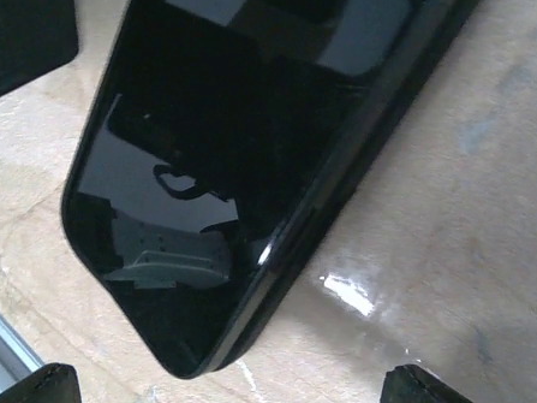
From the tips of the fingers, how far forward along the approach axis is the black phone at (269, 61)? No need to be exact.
Approx. 4 centimetres
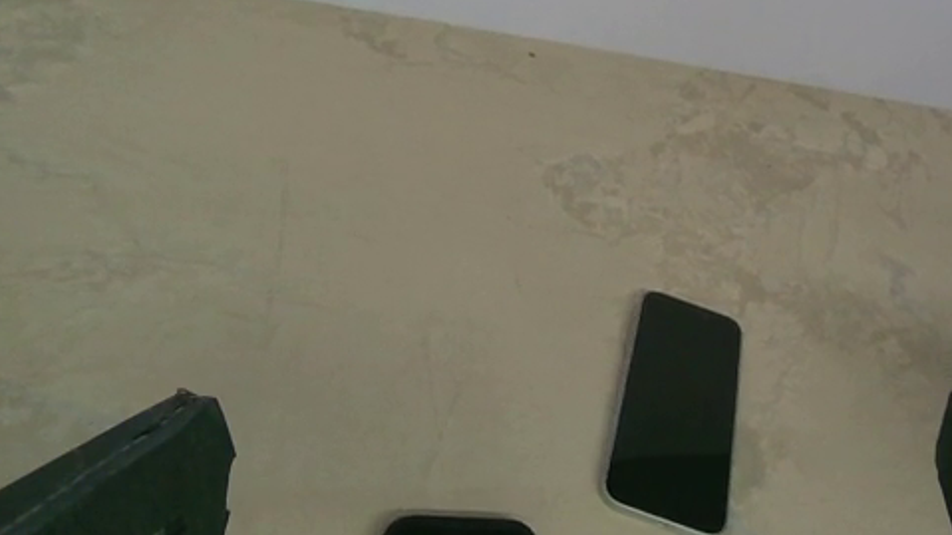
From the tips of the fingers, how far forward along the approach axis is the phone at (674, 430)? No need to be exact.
Approx. 26 centimetres
